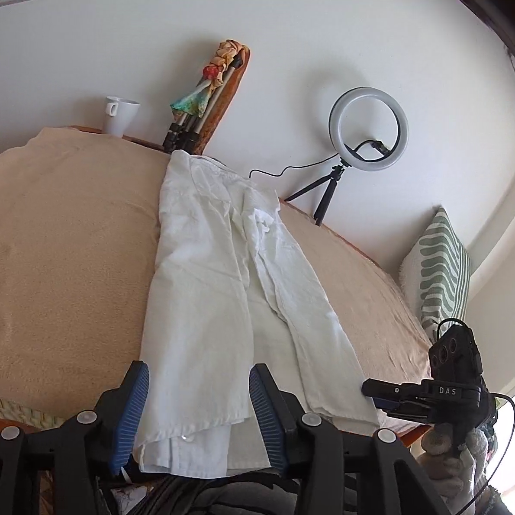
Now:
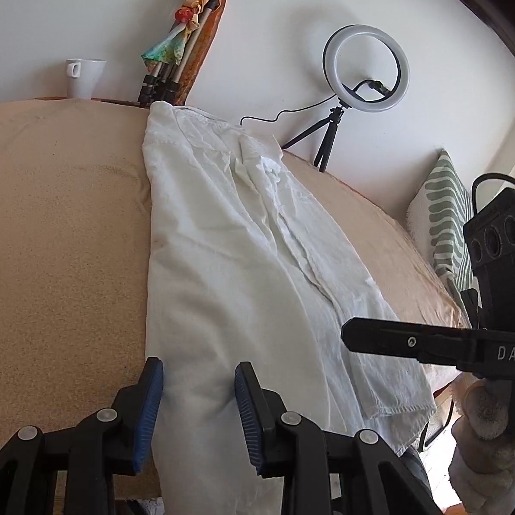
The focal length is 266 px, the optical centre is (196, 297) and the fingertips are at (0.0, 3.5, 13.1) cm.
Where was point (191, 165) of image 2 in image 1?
[195, 211]
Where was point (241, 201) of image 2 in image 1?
[233, 243]
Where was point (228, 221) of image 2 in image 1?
[215, 259]
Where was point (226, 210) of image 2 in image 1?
[215, 250]
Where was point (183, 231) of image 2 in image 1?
[180, 265]
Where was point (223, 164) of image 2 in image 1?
[224, 212]
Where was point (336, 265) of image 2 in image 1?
[299, 300]
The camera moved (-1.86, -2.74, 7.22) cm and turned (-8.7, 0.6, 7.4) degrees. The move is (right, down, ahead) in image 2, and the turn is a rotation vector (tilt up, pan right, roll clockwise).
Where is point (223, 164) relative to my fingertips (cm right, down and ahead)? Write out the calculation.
Same point in image 1: (224, 212)
Lens distortion: too large to triangulate
Depth ≈ 27.6 cm
Right of the camera ≈ 3.1 cm
Down from the camera ≈ -15.1 cm
Offset = (right, down, depth) - fingertips = (3.1, -15.1, 27.6) - (0.0, 3.5, 13.1) = (3.1, -18.6, 14.5) cm
Between the fingers? no
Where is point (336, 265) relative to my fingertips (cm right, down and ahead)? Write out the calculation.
Same point in image 1: (299, 300)
Lens distortion: too large to triangulate
Depth ≈ 25.1 cm
Right of the camera ≈ 14.6 cm
Down from the camera ≈ -3.3 cm
Offset = (right, down, depth) - fingertips = (14.6, -3.3, 25.1) - (0.0, 3.5, 13.1) = (14.6, -6.8, 12.0) cm
Between the fingers? no
